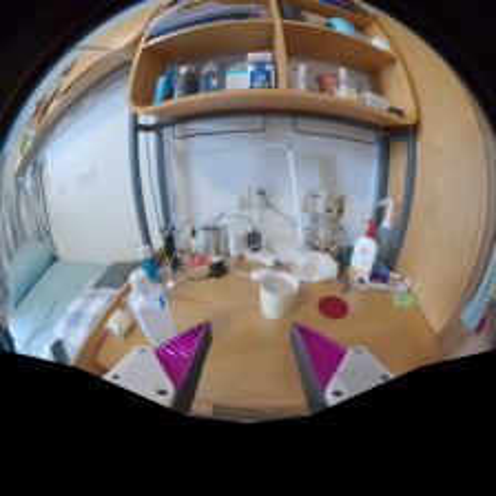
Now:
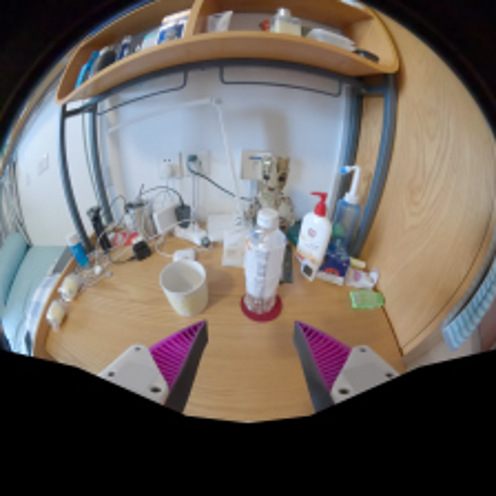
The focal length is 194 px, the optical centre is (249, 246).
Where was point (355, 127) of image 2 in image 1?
[385, 167]
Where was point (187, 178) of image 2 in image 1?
[254, 209]
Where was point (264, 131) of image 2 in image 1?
[319, 173]
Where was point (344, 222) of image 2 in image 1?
[381, 244]
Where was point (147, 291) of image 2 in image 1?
[232, 302]
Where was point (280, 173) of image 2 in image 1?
[339, 207]
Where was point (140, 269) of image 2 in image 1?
[219, 284]
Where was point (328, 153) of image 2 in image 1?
[366, 190]
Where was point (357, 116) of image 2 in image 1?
[386, 158]
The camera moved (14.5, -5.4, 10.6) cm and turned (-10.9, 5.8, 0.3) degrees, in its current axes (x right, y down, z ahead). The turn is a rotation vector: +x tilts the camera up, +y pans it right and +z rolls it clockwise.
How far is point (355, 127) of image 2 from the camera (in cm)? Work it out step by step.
In image 1: (385, 167)
Lens distortion: too large to triangulate
Depth by eye ≈ 41.6 cm
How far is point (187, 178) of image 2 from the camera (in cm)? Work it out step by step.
In image 1: (254, 209)
Lens distortion: too large to triangulate
Depth by eye ≈ 56.1 cm
